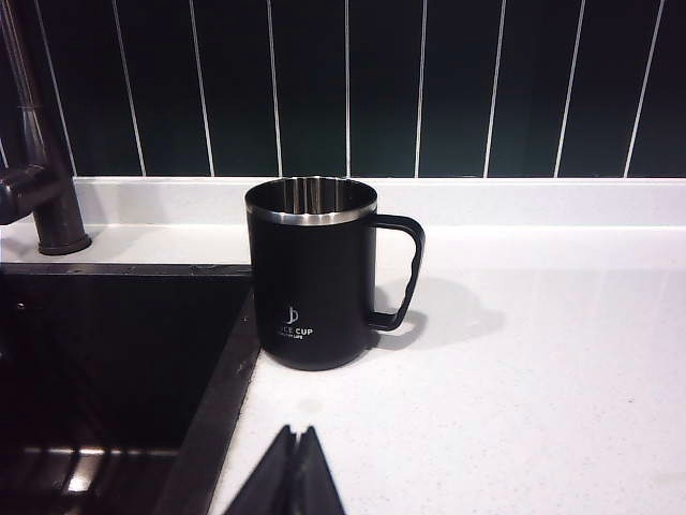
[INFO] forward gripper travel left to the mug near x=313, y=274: 18 centimetres
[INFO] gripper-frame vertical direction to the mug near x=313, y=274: down
